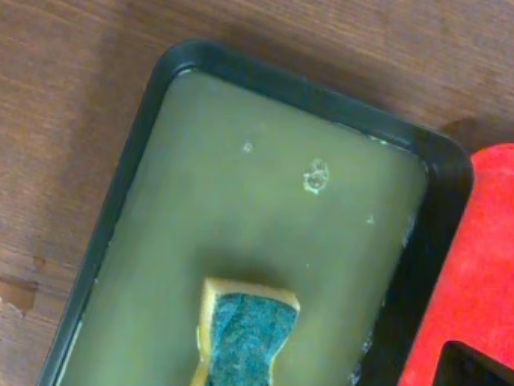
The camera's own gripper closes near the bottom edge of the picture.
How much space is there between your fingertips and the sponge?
18.6 cm.

